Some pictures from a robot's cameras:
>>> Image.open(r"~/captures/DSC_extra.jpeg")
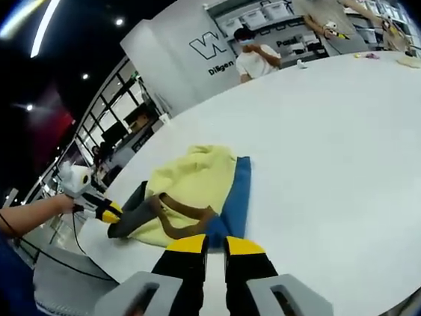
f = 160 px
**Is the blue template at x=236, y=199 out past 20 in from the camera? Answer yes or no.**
no

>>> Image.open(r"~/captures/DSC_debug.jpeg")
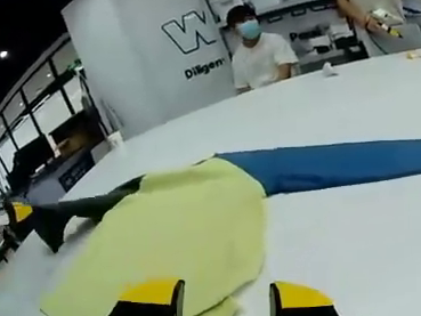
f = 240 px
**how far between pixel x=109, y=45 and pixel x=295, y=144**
roughly 109.2 in

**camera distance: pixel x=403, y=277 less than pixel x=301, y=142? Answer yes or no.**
yes

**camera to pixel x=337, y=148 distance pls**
About 14.6 in.

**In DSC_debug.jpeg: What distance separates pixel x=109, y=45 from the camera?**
The camera is 97.3 in from pixel x=109, y=45.

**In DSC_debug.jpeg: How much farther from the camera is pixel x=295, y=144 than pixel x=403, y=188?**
About 9.0 in.

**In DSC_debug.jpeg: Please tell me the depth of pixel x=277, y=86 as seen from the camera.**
The depth is 41.2 in.

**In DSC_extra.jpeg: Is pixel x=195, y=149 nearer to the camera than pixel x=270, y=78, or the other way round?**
Pixel x=195, y=149 is nearer.

